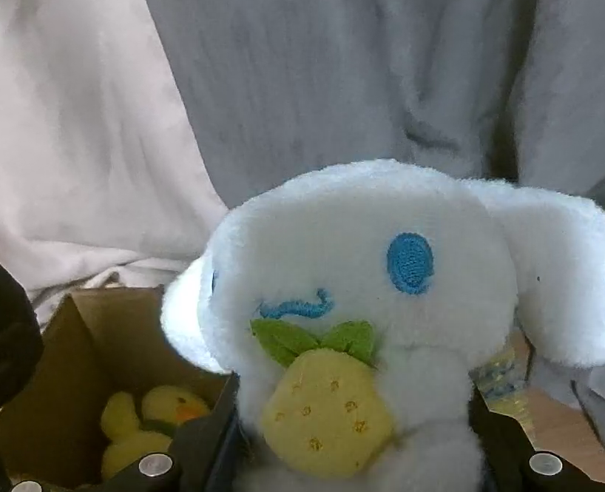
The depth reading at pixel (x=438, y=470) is 2.9 inches.
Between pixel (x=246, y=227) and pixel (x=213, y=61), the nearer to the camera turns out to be pixel (x=246, y=227).
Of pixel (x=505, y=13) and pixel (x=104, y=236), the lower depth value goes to pixel (x=505, y=13).
